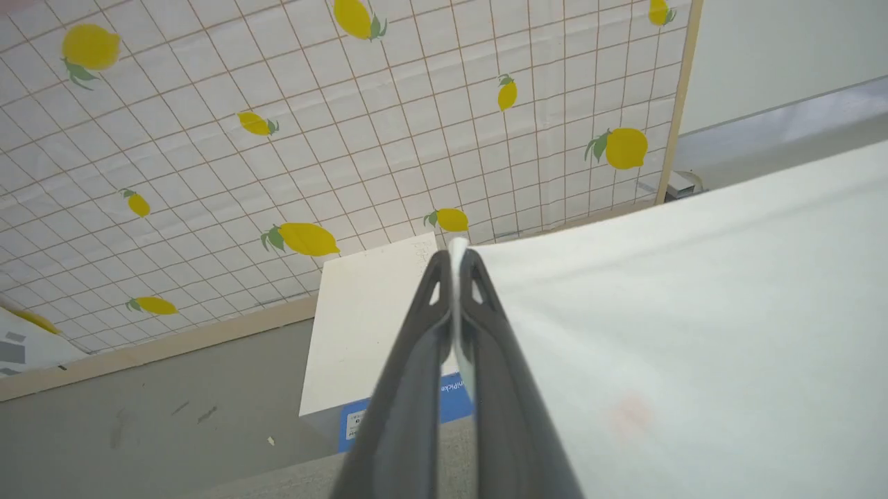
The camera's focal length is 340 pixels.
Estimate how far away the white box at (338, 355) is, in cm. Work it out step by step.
Physical span ≈ 31.4 cm
Opposite edges: (309, 423), (386, 246)
Span in the image = sqrt((386 - 309)^2 + (423 - 246)^2) = 193 px
Distance from the camera = focal length * physical span / span in the image = 340 * 31.4 / 193 = 55.3 cm
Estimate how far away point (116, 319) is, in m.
0.667
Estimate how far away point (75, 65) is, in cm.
40.0
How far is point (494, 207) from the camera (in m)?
0.648
